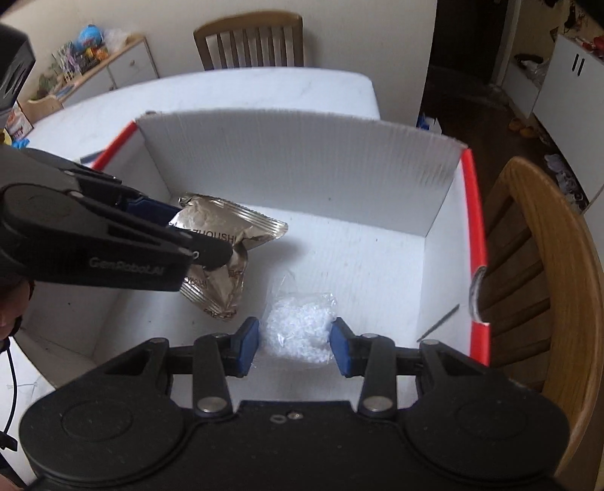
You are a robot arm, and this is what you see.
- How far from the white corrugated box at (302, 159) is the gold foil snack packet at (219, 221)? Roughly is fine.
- 3 inches
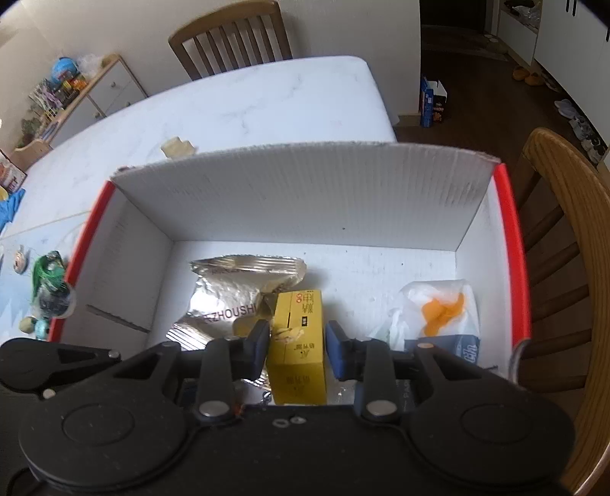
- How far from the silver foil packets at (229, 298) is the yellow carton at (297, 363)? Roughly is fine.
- 4 inches
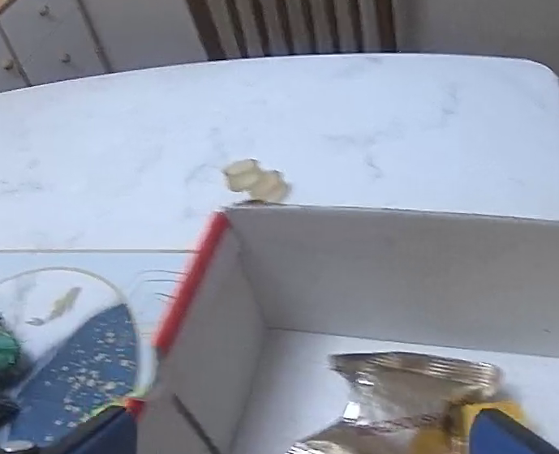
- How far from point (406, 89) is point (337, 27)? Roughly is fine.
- 29 inches
